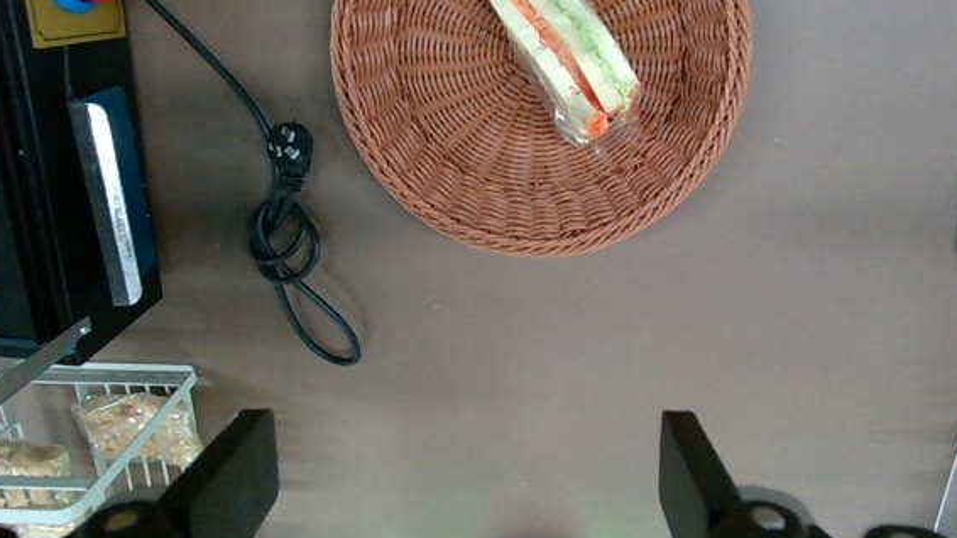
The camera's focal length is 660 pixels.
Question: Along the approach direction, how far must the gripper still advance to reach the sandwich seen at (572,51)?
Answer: Around 0.270 meters.

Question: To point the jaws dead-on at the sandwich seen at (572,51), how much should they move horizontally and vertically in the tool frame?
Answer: 0.045 meters to the right and 0.110 meters up.

